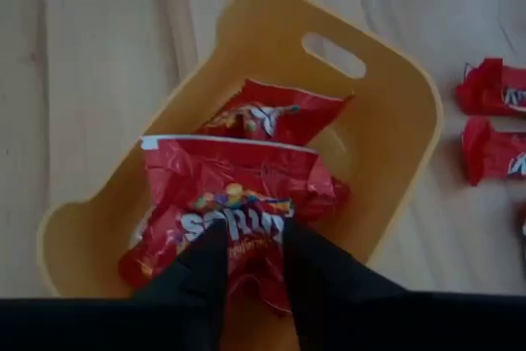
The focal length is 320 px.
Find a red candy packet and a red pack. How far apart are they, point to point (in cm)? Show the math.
Red candy packet: at (249, 183), depth ≈ 12.2 cm
Red pack: at (492, 88), depth ≈ 18.0 cm
Offset across the image ≈ 15.4 cm
Depth offset = 18.0 − 12.2 = 5.8 cm
Distance = √(offset across the image² + depth offset²) = √(15.4² + 5.8²) = 16.5 cm
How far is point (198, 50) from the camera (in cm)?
19.8
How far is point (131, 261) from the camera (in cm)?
13.7
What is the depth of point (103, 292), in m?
0.127
